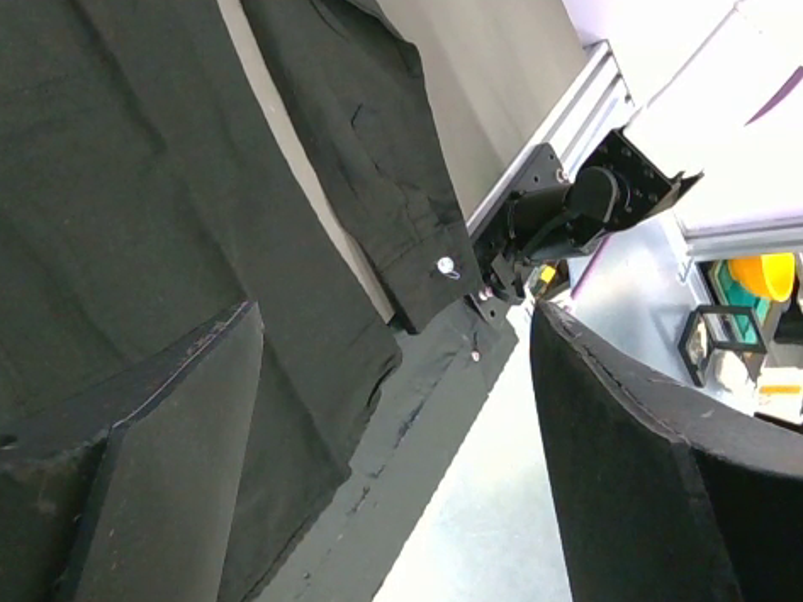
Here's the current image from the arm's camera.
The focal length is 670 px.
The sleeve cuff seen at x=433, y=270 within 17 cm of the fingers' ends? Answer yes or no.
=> no
